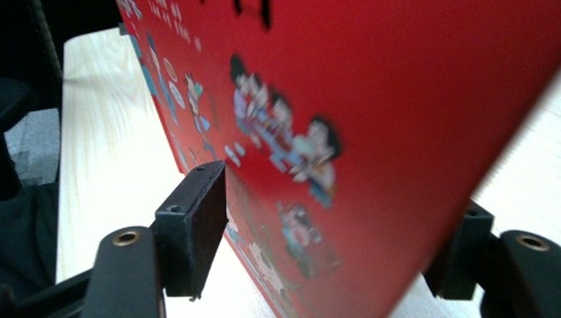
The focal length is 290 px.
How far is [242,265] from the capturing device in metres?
0.171

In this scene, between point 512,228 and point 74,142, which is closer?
point 512,228

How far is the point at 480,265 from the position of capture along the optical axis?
0.065 metres

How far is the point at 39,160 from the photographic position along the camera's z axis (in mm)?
1203

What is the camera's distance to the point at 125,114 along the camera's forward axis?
0.925 feet

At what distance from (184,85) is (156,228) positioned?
6.1 cm

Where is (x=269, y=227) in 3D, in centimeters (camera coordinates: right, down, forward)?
(-0.4, 2.4, 10.4)

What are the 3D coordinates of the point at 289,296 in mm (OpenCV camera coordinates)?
(4, 56, 119)

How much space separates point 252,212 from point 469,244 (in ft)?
0.241

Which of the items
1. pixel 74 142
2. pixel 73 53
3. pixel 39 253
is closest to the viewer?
pixel 74 142

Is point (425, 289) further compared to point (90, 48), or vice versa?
point (90, 48)

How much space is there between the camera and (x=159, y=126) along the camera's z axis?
266 millimetres

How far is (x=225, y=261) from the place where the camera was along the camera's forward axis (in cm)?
17.4

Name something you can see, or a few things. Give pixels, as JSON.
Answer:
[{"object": "illustrated cover", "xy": [371, 119]}]

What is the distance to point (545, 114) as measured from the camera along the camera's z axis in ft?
0.812

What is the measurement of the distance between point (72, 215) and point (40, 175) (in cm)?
123.6

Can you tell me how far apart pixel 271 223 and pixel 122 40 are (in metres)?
0.419

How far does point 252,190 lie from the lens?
9.0 cm
